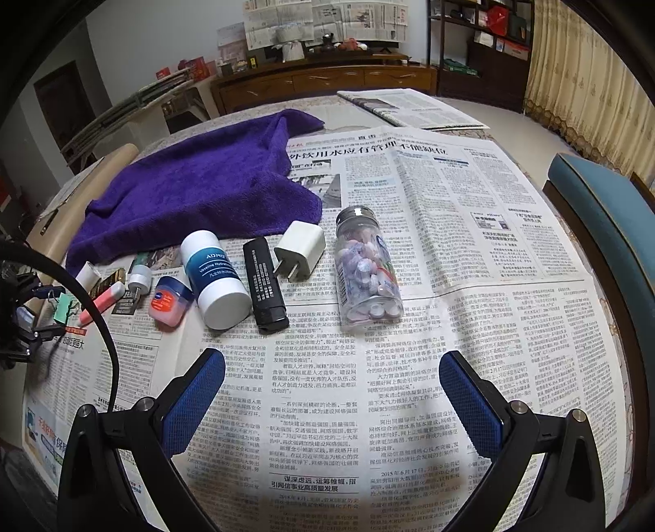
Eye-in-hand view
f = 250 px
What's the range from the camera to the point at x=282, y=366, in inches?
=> 5.9 inches
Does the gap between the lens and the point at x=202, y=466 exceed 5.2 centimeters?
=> yes
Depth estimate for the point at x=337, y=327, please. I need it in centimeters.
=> 16.2 centimeters
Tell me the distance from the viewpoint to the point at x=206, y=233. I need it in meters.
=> 0.181 meters
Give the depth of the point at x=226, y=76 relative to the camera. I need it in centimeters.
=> 140.6 centimeters
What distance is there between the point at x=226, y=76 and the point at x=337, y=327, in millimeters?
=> 2261 millimeters
